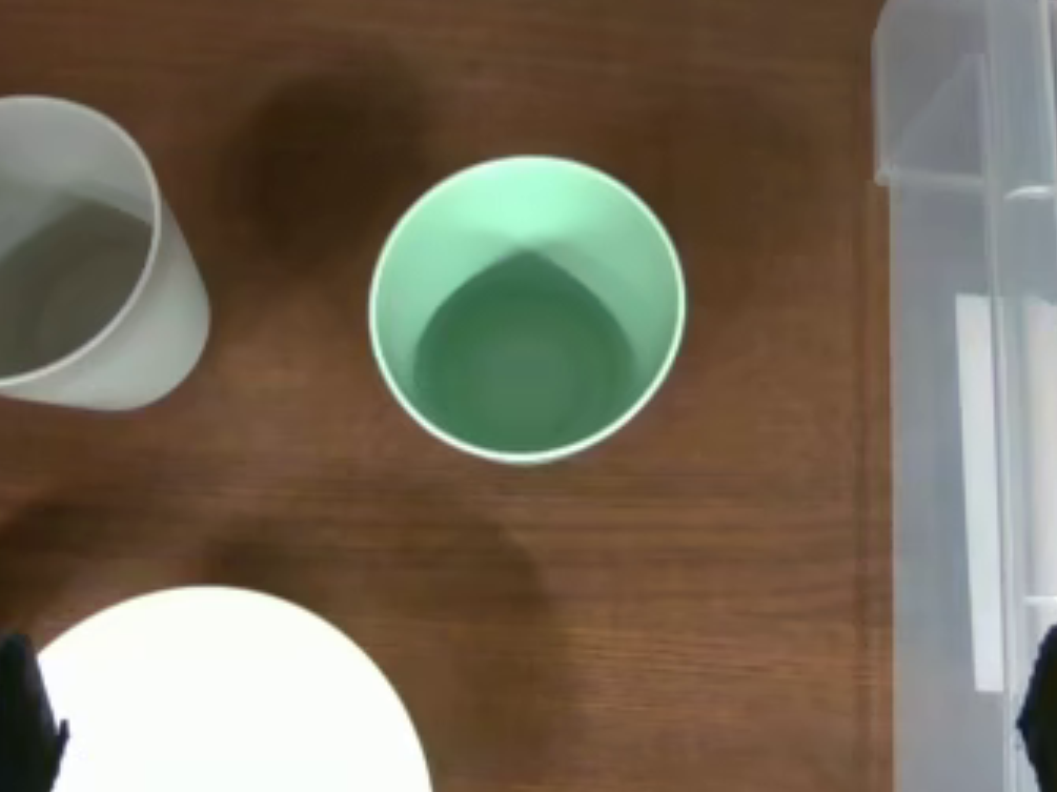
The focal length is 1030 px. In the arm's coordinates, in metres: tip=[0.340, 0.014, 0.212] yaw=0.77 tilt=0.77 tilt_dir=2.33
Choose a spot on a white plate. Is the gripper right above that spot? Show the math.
White plate: at (219, 746)
Spot straight below the gripper: (534, 660)
Error right in the image ~ -0.090 m
Error up in the image ~ -0.024 m
Image right, in the arm's axes = (cos(yaw), sin(yaw)) = (cos(0.77), sin(0.77)) = (0.718, 0.696)
Image up, in the arm's axes = (-sin(yaw), cos(yaw)) = (-0.696, 0.718)
Move = error right * image right + error up * image up = -0.090 * (0.718, 0.696) + (-0.024) * (-0.696, 0.718) = (-0.048, -0.080) m
New position = tip + move = (0.340, 0.014) + (-0.048, -0.080) = (0.292, -0.066) m
Length of the move = sqrt((-0.048)**2 + (-0.080)**2) = 0.093 m
Lined up (within 0.02 m)? 0.093 >= 0.02, so no
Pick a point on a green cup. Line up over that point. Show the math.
Green cup: at (525, 313)
Spot straight below the gripper: (534, 660)
Error right in the image ~ -0.004 m
Error up in the image ~ 0.106 m
Image right, in the arm's axes = (cos(yaw), sin(yaw)) = (cos(0.77), sin(0.77)) = (0.718, 0.696)
Image up, in the arm's axes = (-sin(yaw), cos(yaw)) = (-0.696, 0.718)
Move = error right * image right + error up * image up = -0.004 * (0.718, 0.696) + 0.106 * (-0.696, 0.718) = (-0.077, 0.073) m
New position = tip + move = (0.340, 0.014) + (-0.077, 0.073) = (0.263, 0.087) m
Length of the move = sqrt((-0.077)**2 + 0.073**2) = 0.106 m
Already lined up (within 0.02 m)? 0.106 >= 0.02, so no
